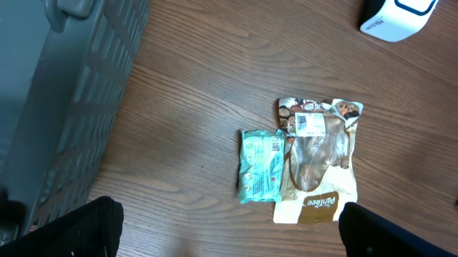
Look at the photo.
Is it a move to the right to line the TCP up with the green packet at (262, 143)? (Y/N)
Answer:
Y
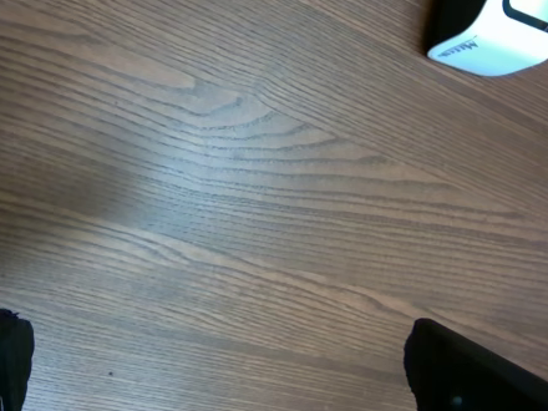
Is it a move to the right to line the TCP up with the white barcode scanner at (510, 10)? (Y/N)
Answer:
Y
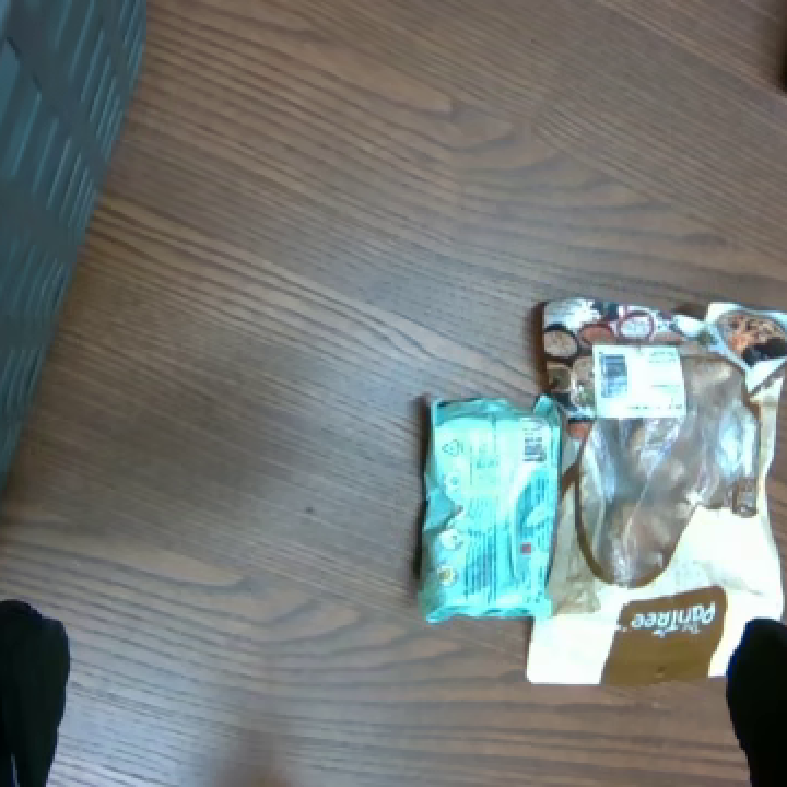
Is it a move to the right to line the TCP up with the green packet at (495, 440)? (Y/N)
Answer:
Y
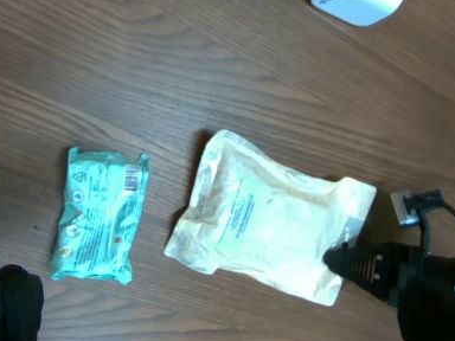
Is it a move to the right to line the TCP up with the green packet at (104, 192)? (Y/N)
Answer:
N
